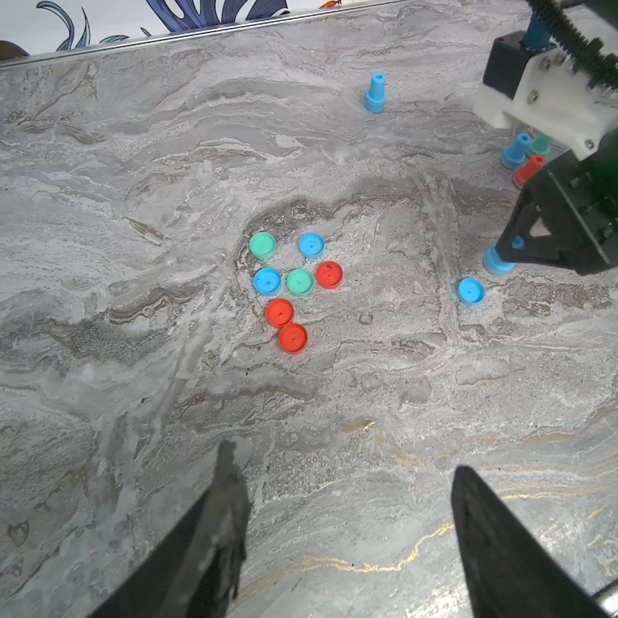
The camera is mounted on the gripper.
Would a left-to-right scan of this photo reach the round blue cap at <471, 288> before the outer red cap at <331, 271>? no
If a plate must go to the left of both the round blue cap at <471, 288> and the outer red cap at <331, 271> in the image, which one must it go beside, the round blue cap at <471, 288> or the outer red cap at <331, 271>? the outer red cap
